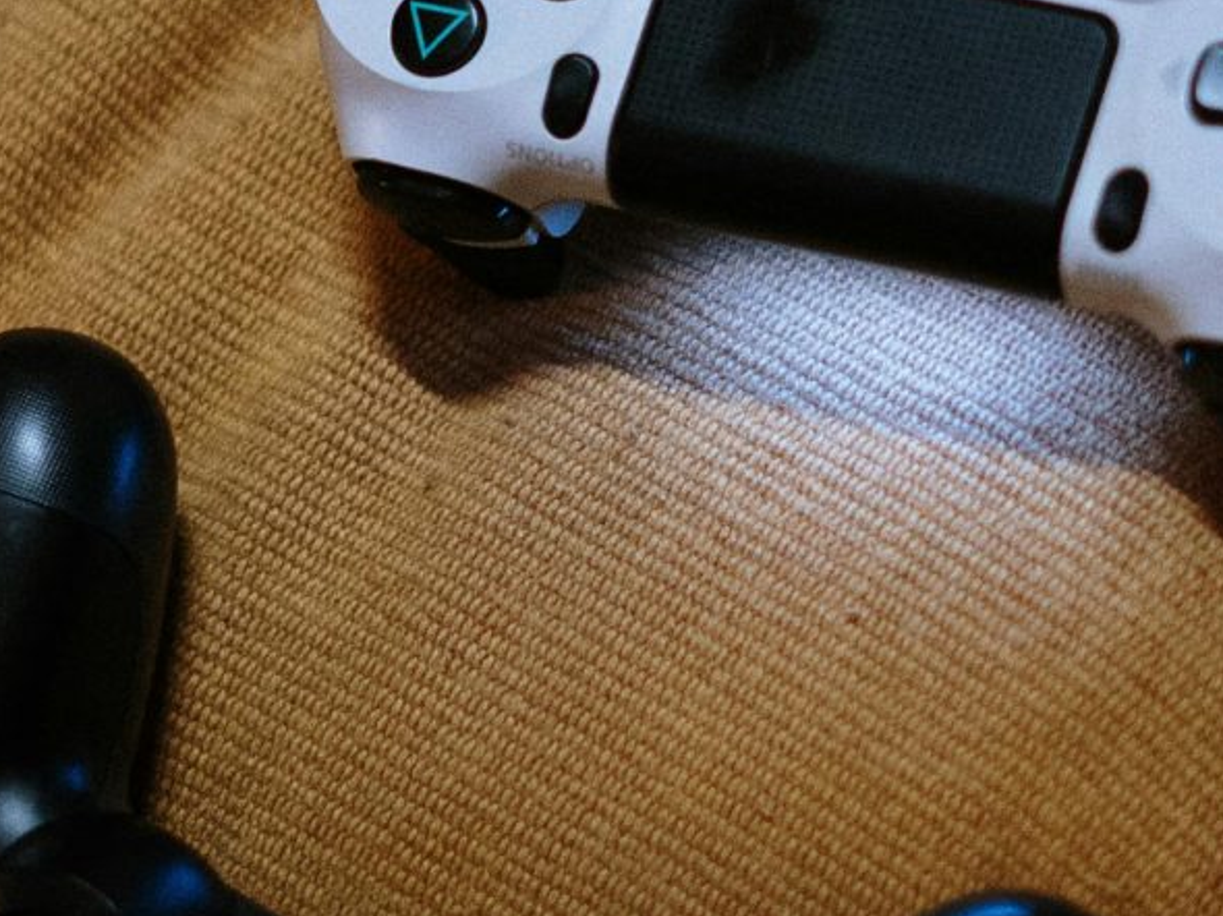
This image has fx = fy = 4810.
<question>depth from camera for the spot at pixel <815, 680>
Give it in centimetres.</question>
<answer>52.7 centimetres</answer>
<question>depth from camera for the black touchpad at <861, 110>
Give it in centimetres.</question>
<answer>51.9 centimetres</answer>
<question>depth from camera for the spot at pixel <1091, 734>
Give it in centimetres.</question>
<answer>52.0 centimetres</answer>
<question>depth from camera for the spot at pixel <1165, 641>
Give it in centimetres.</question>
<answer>52.1 centimetres</answer>
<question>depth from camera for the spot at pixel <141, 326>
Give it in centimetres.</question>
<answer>56.2 centimetres</answer>
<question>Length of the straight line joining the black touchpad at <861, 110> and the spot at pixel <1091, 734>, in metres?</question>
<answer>0.072 metres</answer>
